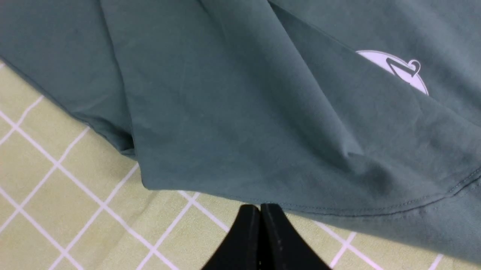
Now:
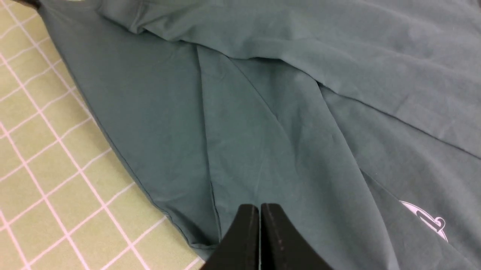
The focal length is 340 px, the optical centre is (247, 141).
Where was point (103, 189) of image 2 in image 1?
[10, 108]
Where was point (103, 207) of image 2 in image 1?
[15, 128]
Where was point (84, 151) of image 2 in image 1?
out of view
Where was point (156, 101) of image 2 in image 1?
out of view
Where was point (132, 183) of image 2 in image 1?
[42, 96]
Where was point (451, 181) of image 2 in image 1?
[424, 16]
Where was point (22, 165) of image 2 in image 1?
out of view
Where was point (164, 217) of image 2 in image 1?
[87, 127]
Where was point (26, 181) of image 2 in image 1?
out of view
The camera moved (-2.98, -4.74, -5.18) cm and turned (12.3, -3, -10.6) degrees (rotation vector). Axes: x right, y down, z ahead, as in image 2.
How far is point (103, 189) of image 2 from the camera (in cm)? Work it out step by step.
Same point in image 1: (10, 108)
Lens distortion: small
Without the rotation = (10, 108) rotated by (-12.3, 3, 10.6) degrees = (41, 141)
Shift in x = 41 - 103 = -62 px
Pixels from centre = 41 - 247 = -206 px
Depth = (focal length * move right - pixels from centre * move ahead) / shift = (340 * (-2.98) - (-206) * (-5.18)) / (-62) = (-1013.2 - 1067.08) / (-62) = -2080.28 / (-62) = 33.6 cm
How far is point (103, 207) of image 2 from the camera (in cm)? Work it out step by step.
Same point in image 1: (15, 128)
Lens distortion: small
Without the rotation = (15, 128) rotated by (-12.3, 3, 10.6) degrees = (39, 160)
Shift in x = 39 - 103 = -64 px
Pixels from centre = 39 - 247 = -208 px
Depth = (focal length * move right - pixels from centre * move ahead) / shift = (340 * (-2.98) - (-208) * (-5.18)) / (-64) = (-1013.2 - 1077.44) / (-64) = -2090.64 / (-64) = 32.7 cm
